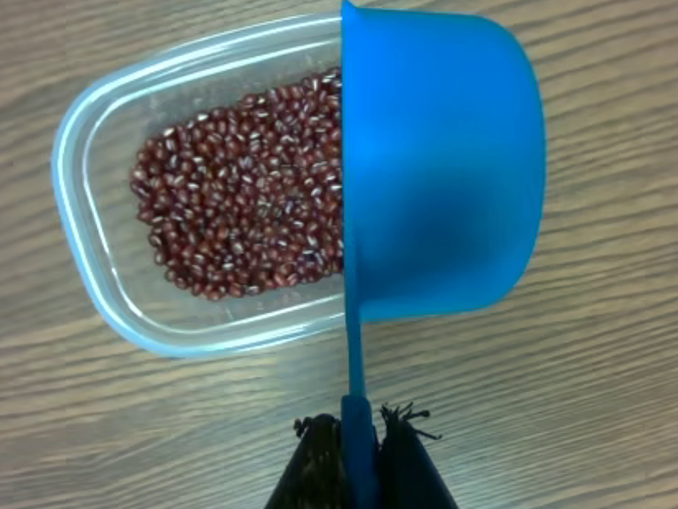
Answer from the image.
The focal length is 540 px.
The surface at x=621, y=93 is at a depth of 27.1 centimeters.
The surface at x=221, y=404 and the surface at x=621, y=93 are 27.2 centimeters apart.
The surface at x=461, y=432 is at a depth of 29.4 centimeters.
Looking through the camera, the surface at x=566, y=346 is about 28.7 centimeters away.
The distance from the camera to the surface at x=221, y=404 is 29.6 centimeters.
